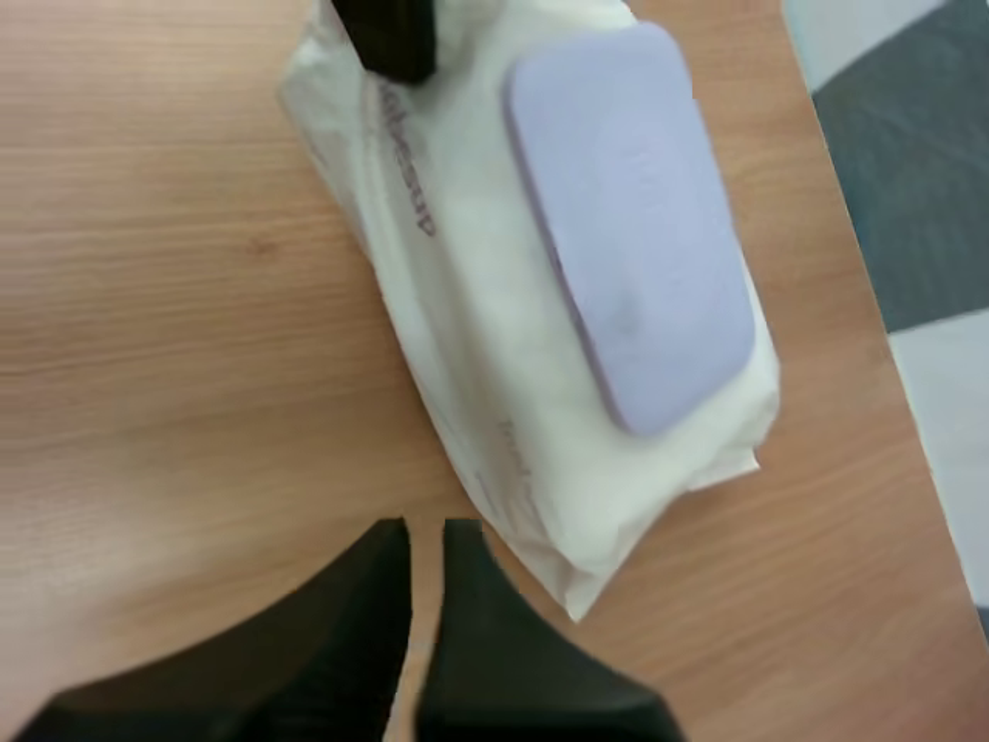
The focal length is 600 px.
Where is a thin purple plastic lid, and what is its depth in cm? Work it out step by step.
Location: (606, 124)
Opposite edges: (578, 38), (693, 410)
Size in the image = sqrt((693 - 578)^2 + (410 - 38)^2) = 389 px
True size: about 11.1 cm
Depth = focal length * true size / size in the image = 600 * 11.1 / 389 = 17.1 cm
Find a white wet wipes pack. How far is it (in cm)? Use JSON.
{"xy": [533, 200], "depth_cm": 15.8}
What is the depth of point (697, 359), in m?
0.18
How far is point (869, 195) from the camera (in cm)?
34.1
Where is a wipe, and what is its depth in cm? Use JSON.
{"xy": [421, 169], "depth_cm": 16.5}
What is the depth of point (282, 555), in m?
0.20
